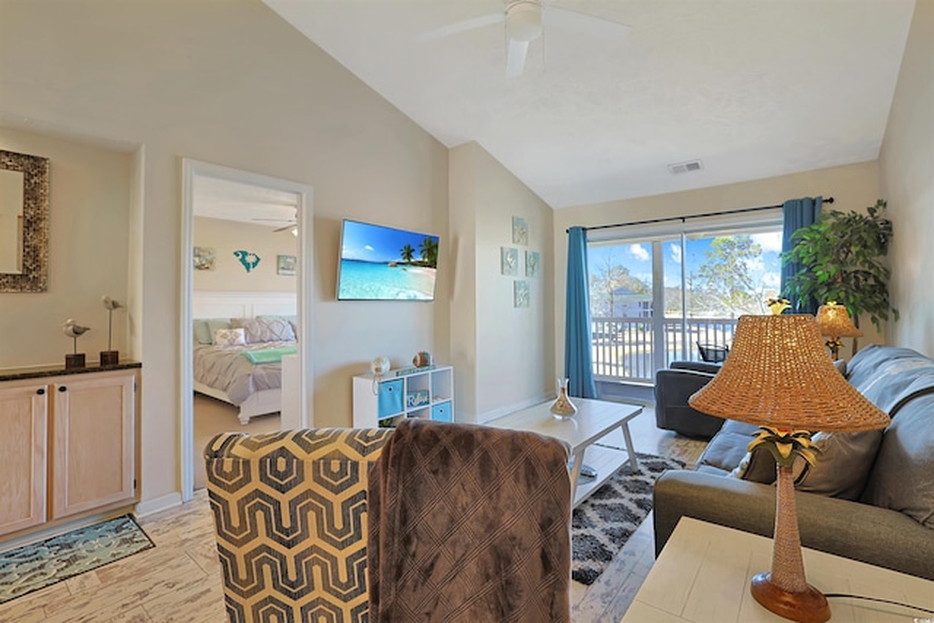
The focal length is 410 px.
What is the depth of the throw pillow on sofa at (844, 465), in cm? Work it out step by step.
Endpoints: (795, 465), (873, 465)
Actual size ≈ 23.8 cm
Size in pixels = 873 - 795 = 78 px
Distance from the camera = focal length * actual size / size in pixels = 410 * 23.8 / 78 = 125.1 cm
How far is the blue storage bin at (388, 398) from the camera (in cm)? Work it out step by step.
Endpoints: (390, 379), (390, 416)
Actual size ≈ 30.5 cm
Size in pixels = 416 - 379 = 37 px
Distance from the camera = focal length * actual size / size in pixels = 410 * 30.5 / 37 = 338.0 cm
